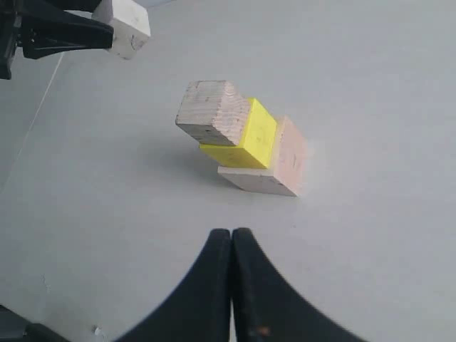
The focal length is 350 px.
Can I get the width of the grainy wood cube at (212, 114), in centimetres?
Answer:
6.7 centimetres
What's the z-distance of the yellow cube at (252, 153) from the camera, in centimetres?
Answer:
37.1 centimetres
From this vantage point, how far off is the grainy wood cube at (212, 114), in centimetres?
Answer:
32.7 centimetres
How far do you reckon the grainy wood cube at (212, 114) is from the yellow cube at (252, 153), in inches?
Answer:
2.7 inches
